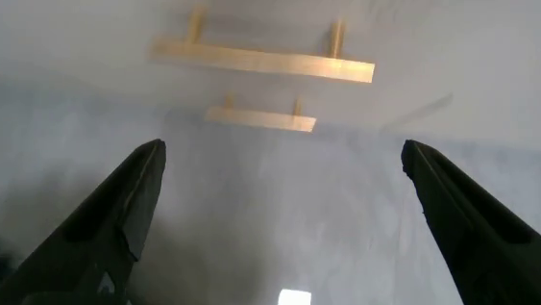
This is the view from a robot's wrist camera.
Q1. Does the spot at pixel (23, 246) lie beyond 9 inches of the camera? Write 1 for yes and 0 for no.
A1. 1

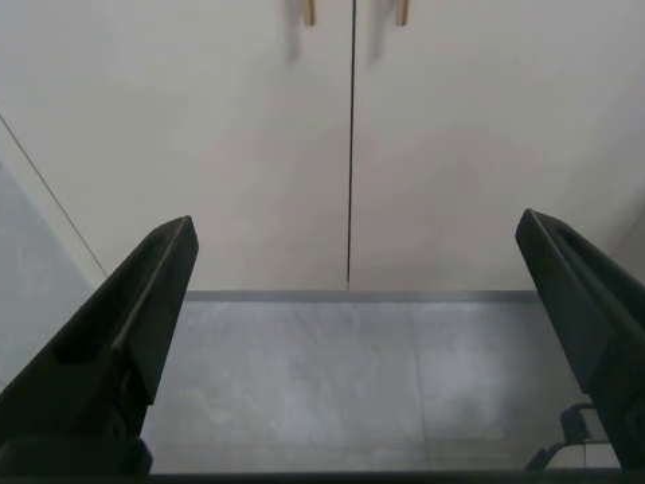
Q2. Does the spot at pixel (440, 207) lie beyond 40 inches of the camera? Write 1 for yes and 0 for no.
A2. 0

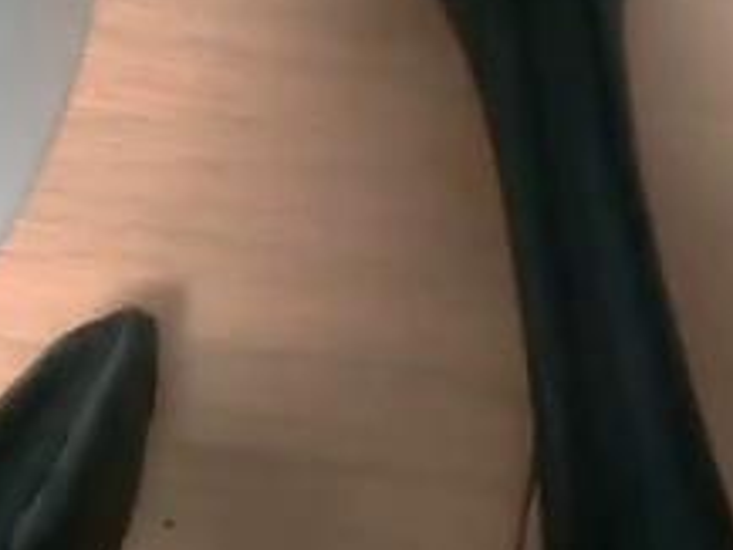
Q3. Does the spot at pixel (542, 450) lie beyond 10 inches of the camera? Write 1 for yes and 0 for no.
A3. 0

